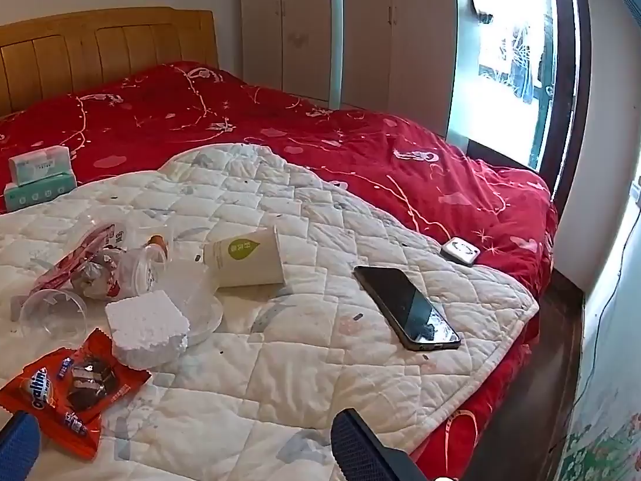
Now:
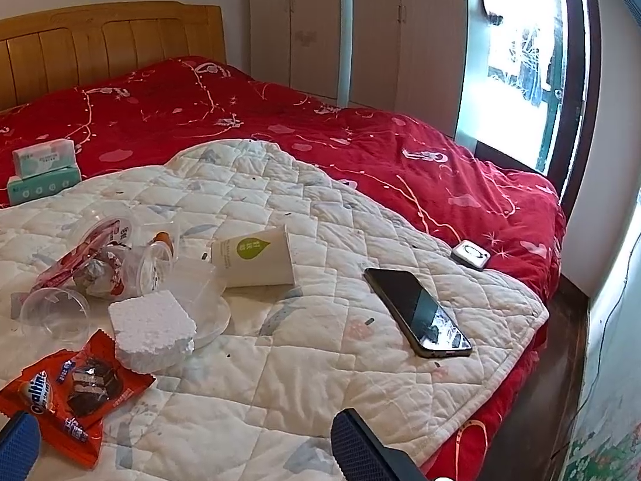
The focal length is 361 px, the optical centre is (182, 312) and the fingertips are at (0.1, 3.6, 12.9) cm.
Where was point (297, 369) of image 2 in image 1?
[288, 364]
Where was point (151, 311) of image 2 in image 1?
[145, 310]
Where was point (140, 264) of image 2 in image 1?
[135, 266]
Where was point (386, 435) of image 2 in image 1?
[376, 425]
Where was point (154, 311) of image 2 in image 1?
[149, 310]
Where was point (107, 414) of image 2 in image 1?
[105, 409]
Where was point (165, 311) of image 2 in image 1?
[159, 310]
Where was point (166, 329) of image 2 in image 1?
[160, 327]
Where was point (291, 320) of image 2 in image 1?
[282, 317]
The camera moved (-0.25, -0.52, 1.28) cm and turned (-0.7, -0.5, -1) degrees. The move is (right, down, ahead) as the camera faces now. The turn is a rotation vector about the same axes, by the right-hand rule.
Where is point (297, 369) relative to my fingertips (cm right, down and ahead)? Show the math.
Same point in image 1: (288, 364)
Lens distortion: small
Corrected for the turn = (288, 364) rotated by (0.7, 0.5, 1) degrees = (290, 362)
Disparity in x = 290 - 297 = -7 px, too small to triangulate
Depth by eye ≈ 29.2 cm
Right of the camera ≈ 9.7 cm
Down from the camera ≈ 4.8 cm
From the fingertips = (right, down, depth) - fingertips = (9.7, 4.8, 29.2) - (0.1, 3.6, 12.9) = (9.6, 1.2, 16.3) cm
Between the fingers? no
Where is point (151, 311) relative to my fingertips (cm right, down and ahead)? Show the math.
Same point in image 1: (145, 310)
Lens distortion: small
Corrected for the turn = (145, 310) rotated by (0.7, 0.5, 1) degrees = (148, 305)
Disparity in y = 305 - 311 = -6 px, too small to triangulate
Depth by eye ≈ 29.3 cm
Right of the camera = (x - centre x) · depth / focal length = (151 - 182) · 29.3 / 361 = -2.5 cm
Down from the camera = (y - centre y) · depth / focal length = (311 - 312) · 29.3 / 361 = -0.1 cm
From the fingertips = (right, down, depth) - fingertips = (-2.5, -0.1, 29.3) - (0.1, 3.6, 12.9) = (-2.6, -3.7, 16.4) cm
Between the fingers? no
